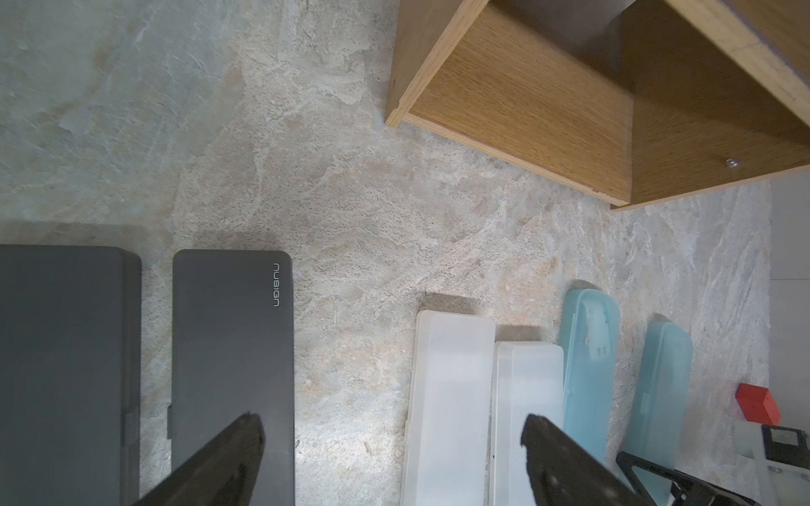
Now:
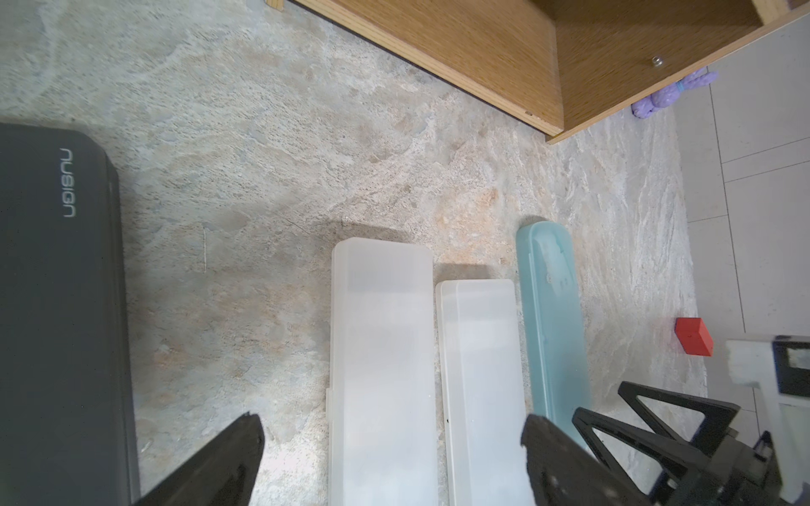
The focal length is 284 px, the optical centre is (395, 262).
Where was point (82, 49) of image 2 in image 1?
[275, 179]
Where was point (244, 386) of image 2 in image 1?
[353, 412]
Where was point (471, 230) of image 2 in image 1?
[528, 295]
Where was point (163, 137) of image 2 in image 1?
[315, 236]
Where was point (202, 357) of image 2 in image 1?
[330, 390]
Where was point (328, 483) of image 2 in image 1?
[401, 488]
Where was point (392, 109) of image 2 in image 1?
[471, 195]
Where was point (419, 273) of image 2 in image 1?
[482, 338]
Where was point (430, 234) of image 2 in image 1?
[493, 300]
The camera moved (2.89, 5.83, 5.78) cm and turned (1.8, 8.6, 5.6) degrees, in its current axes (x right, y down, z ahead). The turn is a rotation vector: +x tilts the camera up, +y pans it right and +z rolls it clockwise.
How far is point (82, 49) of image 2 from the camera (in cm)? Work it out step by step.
Same point in image 1: (275, 179)
Lens distortion: small, but non-square pixels can throw off triangulation
Depth ≈ 14.0 cm
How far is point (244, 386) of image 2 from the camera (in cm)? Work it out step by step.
Same point in image 1: (353, 412)
Lens distortion: small, but non-square pixels can throw off triangulation
Depth ≈ 15.7 cm
